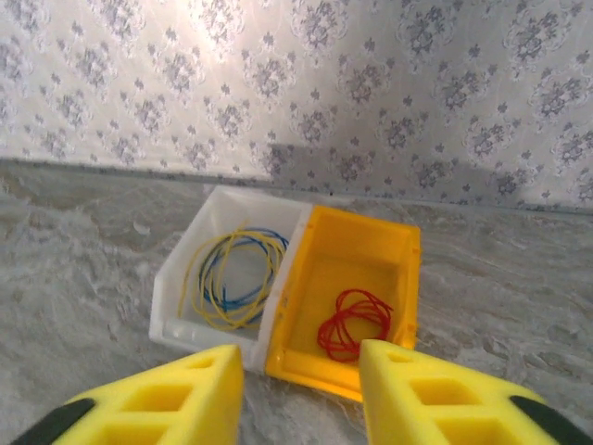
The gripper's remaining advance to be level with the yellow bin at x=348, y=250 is 308 mm.
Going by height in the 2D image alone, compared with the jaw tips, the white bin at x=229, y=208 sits higher.
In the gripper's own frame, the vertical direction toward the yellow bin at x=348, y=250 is down.
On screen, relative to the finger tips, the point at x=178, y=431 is lower.
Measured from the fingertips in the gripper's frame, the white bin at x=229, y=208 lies 81 mm to the left, 95 mm down and 327 mm forward.
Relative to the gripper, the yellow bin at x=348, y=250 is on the right.
